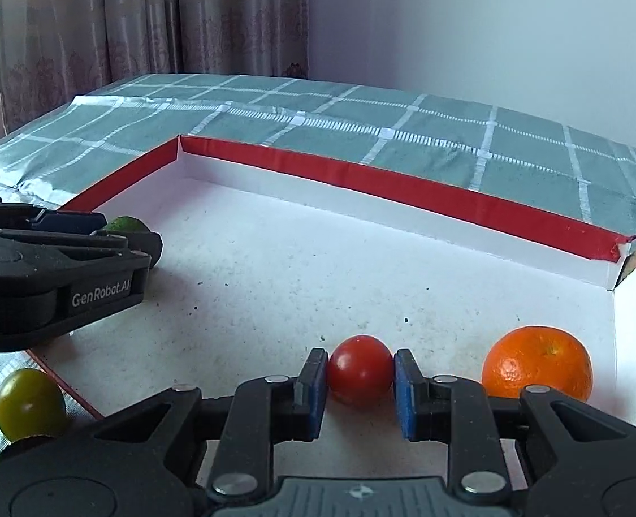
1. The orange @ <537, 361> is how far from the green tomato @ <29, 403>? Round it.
0.19 m
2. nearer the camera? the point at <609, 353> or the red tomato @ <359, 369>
The red tomato @ <359, 369>
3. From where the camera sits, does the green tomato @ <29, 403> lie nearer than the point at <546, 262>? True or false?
True
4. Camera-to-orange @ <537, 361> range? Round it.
0.13 m
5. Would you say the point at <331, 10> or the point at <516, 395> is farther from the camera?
The point at <331, 10>
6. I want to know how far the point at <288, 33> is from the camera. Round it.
1.15 m
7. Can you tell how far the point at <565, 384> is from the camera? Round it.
0.13 m
